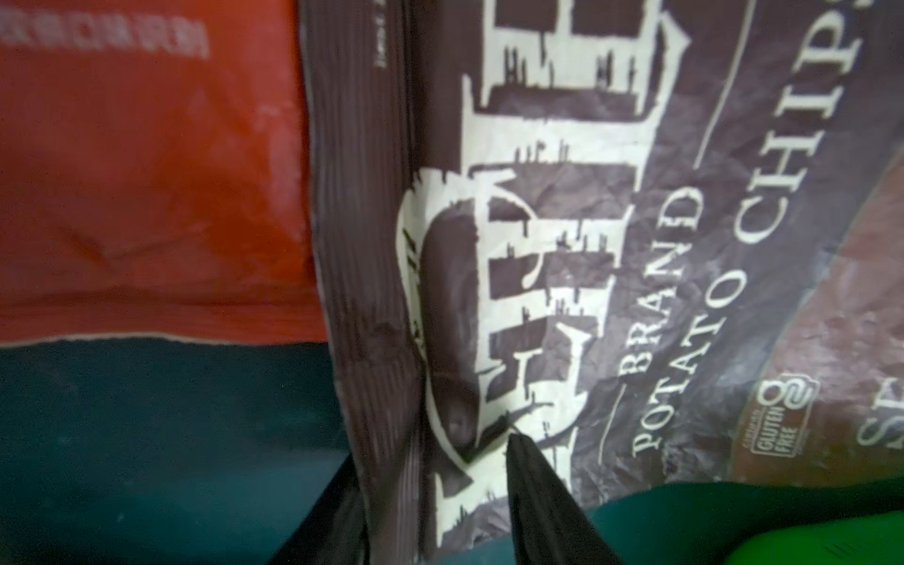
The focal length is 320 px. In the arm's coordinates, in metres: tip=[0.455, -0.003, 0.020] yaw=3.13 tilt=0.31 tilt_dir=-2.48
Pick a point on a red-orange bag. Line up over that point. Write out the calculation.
Red-orange bag: pixel (147, 170)
Spot straight below the gripper: (447, 453)
Offset right in the image ≈ -0.050 m
Offset up in the image ≈ 0.076 m
Image right, in the arm's axes = (cos(yaw), sin(yaw)) = (cos(3.13), sin(3.13)) = (-1.000, 0.012)
Image up, in the arm's axes = (-sin(yaw), cos(yaw)) = (-0.012, -1.000)
Move = offset right × image right + offset up × image up = -0.050 × (-1.000, 0.012) + 0.076 × (-0.012, -1.000) = (0.049, -0.077) m
New position = tip + move = (0.455, -0.003) + (0.049, -0.077) = (0.504, -0.080) m
Distance to move = √(0.049² + (-0.077)²) = 0.091 m
Lined up to begin with (within 0.02 m)? 0.091 ≥ 0.02, so no
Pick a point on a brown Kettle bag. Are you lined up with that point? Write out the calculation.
Brown Kettle bag: pixel (637, 246)
Spot straight below the gripper: (447, 453)
Offset right in the image ≈ 0.043 m
Offset up in the image ≈ 0.061 m
Image right, in the arm's axes = (cos(yaw), sin(yaw)) = (cos(3.13), sin(3.13)) = (-1.000, 0.012)
Image up, in the arm's axes = (-sin(yaw), cos(yaw)) = (-0.012, -1.000)
Move = offset right × image right + offset up × image up = 0.043 × (-1.000, 0.012) + 0.061 × (-0.012, -1.000) = (-0.044, -0.060) m
New position = tip + move = (0.455, -0.003) + (-0.044, -0.060) = (0.411, -0.063) m
Distance to move = √((-0.044)² + (-0.060)²) = 0.074 m
Lined up (within 0.02 m)? 0.074 ≥ 0.02, so no
